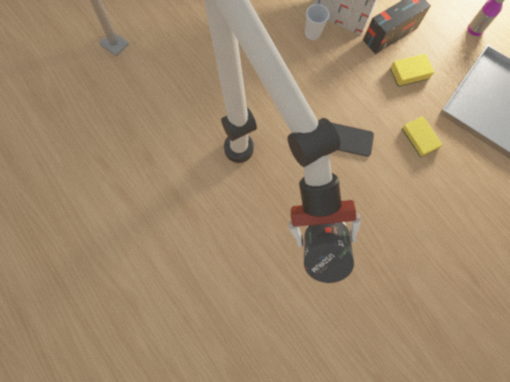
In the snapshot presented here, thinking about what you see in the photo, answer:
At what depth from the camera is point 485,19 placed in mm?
1238

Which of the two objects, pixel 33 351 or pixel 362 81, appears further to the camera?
pixel 362 81

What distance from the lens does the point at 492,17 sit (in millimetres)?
1225

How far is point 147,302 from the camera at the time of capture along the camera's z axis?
103.1 centimetres

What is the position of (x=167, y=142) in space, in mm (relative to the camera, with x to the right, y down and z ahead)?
(-237, -131, 1160)

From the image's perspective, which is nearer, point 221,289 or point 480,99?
point 221,289

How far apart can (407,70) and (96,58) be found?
894 millimetres

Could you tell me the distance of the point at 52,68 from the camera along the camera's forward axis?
3.994 feet

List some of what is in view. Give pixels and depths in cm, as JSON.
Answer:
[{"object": "box", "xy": [394, 23], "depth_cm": 118.7}, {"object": "jar", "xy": [328, 252], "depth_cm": 74.7}]

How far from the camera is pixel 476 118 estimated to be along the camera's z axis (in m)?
1.22

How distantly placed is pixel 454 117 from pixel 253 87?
1.864ft

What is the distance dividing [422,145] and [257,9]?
2.089 feet

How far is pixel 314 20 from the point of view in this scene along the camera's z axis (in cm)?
126.4

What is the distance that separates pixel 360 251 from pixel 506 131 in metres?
0.56

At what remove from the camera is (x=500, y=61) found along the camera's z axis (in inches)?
50.25

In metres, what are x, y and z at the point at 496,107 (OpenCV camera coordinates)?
(0.693, -0.239, 1.228)

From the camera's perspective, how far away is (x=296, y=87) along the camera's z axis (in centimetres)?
68.6

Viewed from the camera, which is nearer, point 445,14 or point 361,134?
point 361,134
